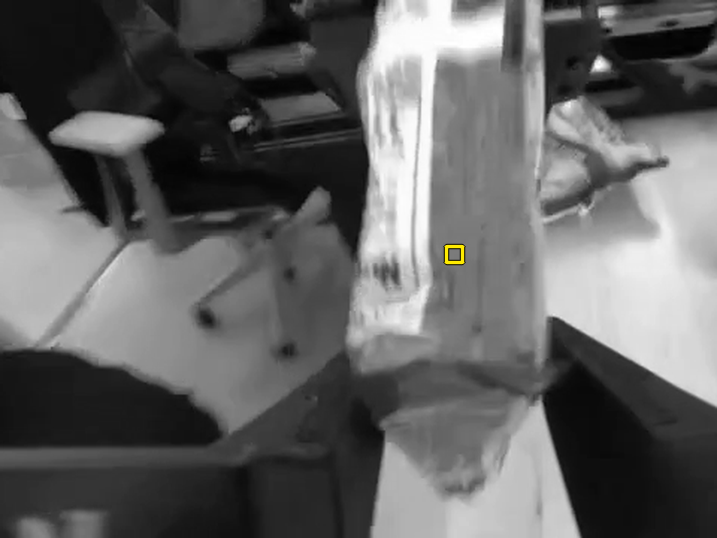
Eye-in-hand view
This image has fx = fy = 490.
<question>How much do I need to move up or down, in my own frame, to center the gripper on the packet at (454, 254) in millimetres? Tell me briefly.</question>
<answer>31 millimetres up relative to the gripper axis.</answer>
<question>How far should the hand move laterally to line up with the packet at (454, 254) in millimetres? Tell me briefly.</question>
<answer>Roughly 4 millimetres to the left.</answer>
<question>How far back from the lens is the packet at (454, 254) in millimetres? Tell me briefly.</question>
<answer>Roughly 76 millimetres from the viewpoint.</answer>
